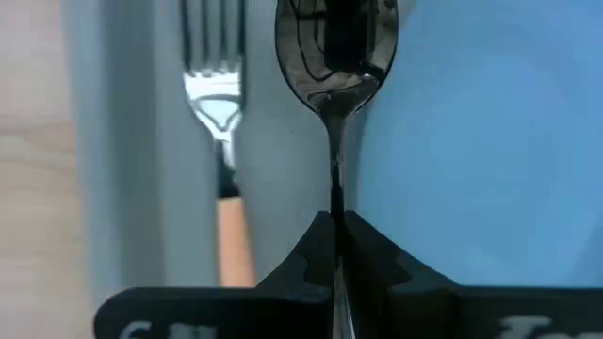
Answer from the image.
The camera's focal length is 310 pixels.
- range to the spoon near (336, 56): 10 cm.
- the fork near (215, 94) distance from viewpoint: 11 cm.
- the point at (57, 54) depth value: 10 cm.
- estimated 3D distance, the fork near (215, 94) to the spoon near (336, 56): 5 cm.
